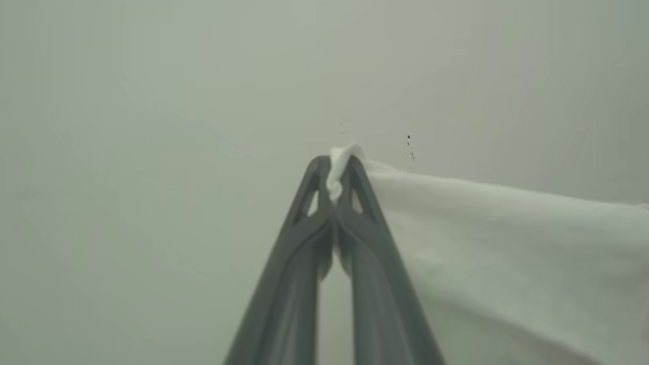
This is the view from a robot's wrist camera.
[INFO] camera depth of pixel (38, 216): 0.506 metres
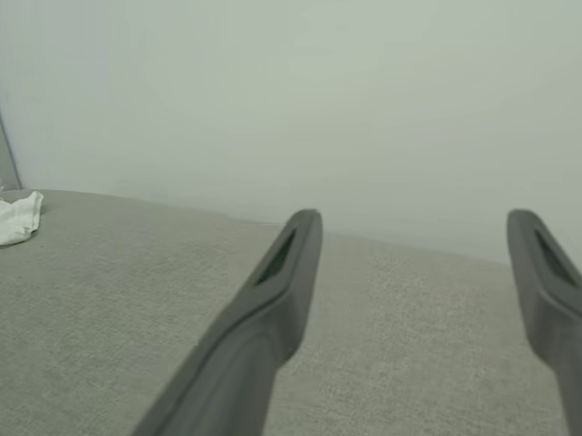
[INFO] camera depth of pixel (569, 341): 0.067 metres
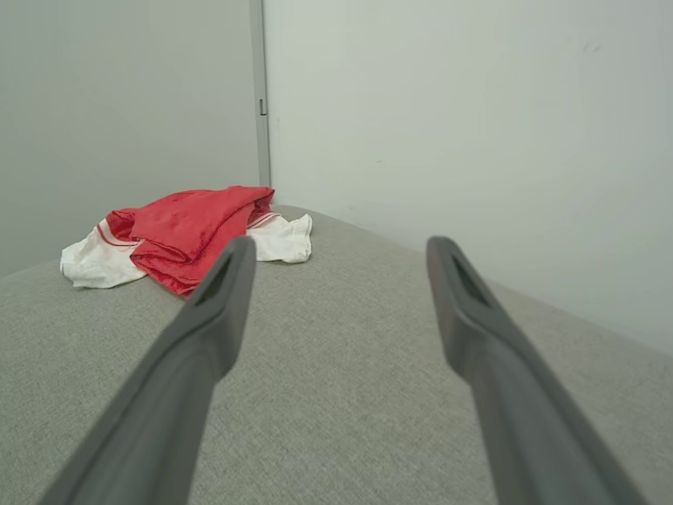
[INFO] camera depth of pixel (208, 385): 0.080 metres
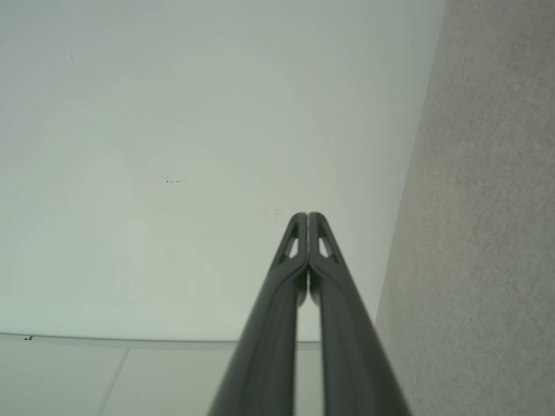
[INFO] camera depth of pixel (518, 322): 0.159 metres
